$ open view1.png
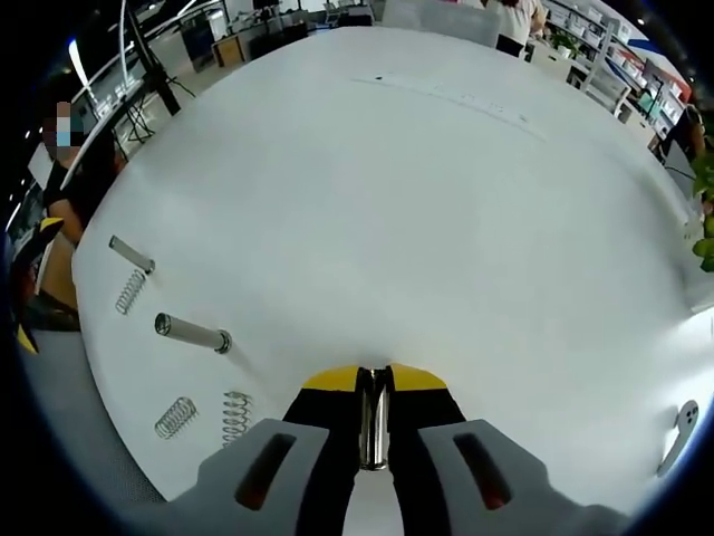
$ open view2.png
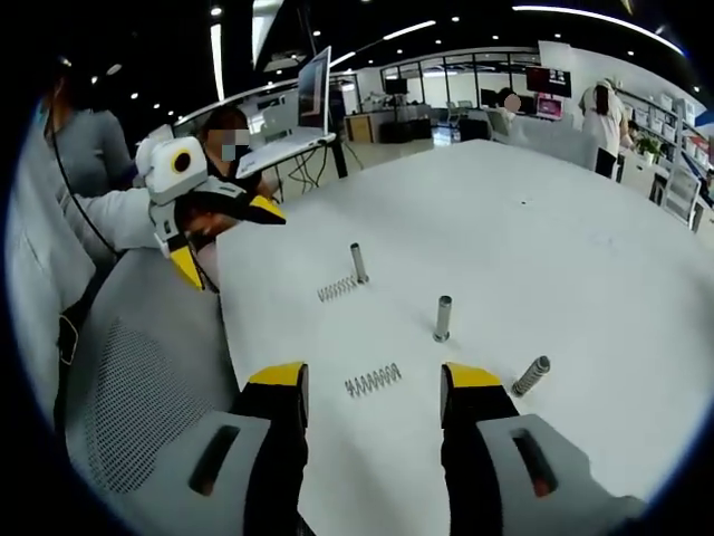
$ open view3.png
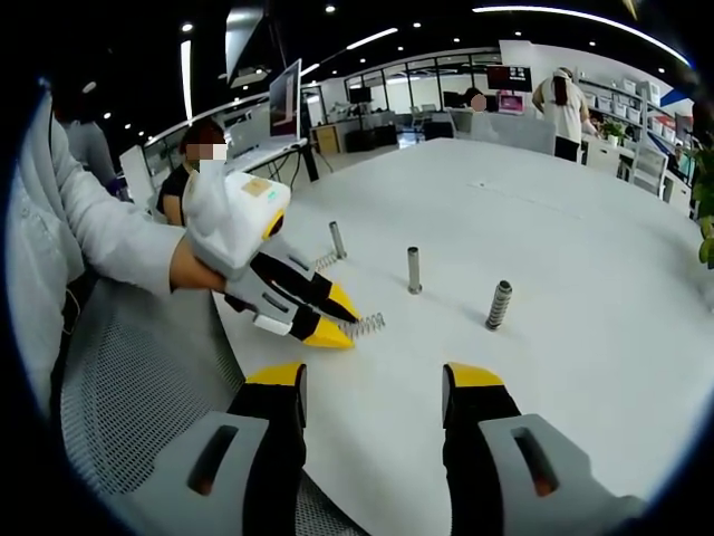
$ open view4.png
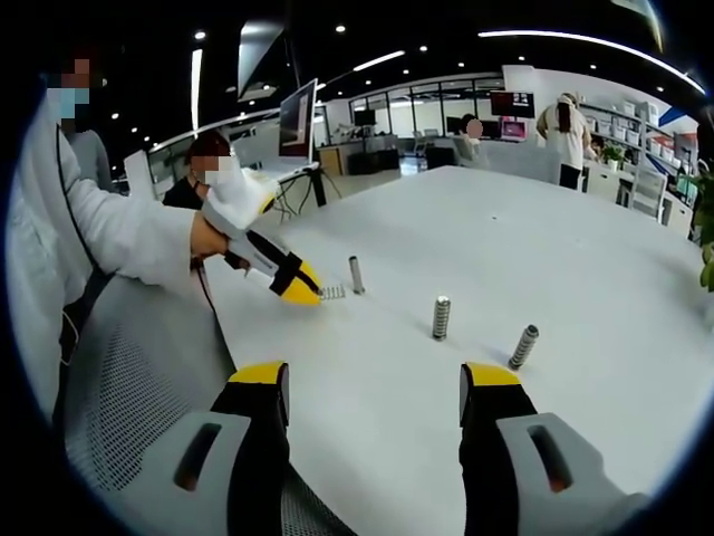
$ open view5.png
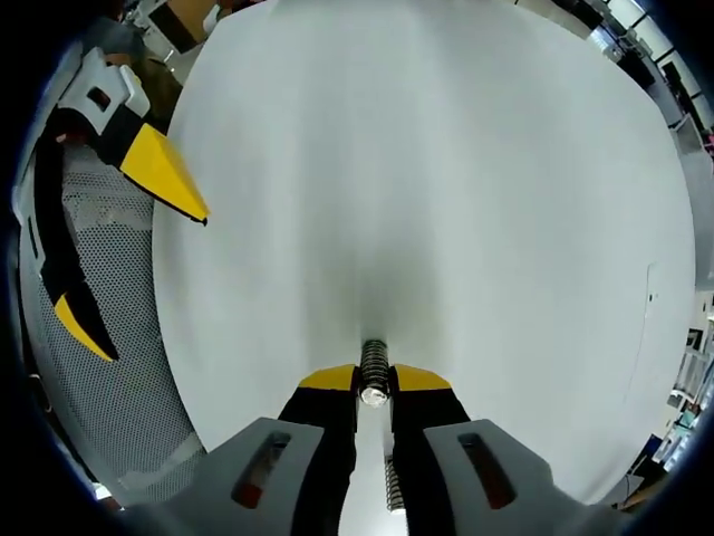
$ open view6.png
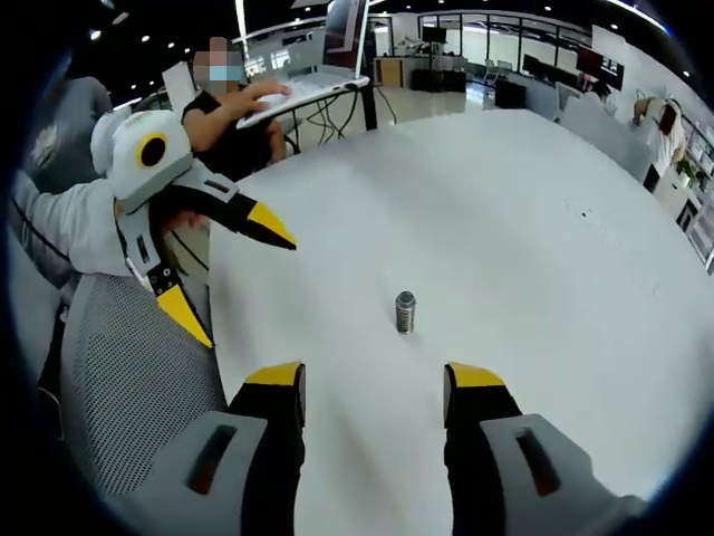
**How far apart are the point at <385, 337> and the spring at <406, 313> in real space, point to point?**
45 mm

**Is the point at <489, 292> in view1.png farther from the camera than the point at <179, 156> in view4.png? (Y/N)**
N

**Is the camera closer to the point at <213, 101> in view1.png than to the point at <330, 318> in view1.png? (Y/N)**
N

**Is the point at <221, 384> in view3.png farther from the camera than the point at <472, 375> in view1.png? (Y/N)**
Y

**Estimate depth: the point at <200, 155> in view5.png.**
151 mm

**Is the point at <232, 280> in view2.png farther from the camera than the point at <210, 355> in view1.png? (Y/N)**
Y

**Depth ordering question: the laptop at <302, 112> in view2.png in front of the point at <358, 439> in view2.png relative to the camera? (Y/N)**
N

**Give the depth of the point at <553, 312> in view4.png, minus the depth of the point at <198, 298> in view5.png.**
89 mm

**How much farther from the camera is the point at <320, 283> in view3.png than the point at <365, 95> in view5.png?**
90 mm

